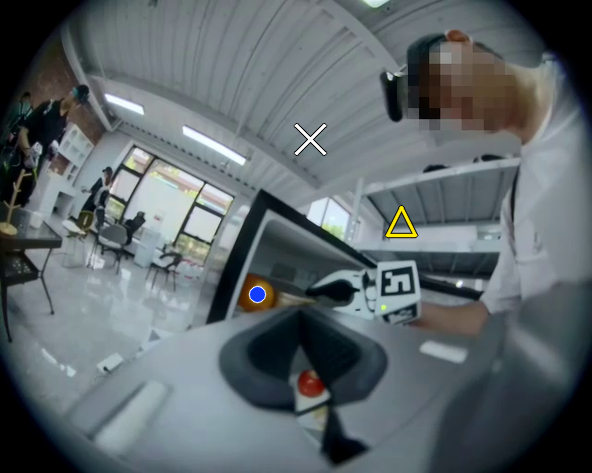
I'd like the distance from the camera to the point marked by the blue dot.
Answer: 0.7 feet
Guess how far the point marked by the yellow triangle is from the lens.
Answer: 3.6 feet
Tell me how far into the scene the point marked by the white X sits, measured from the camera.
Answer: 5.8 feet
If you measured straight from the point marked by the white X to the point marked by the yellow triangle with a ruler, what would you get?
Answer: 5.3 feet
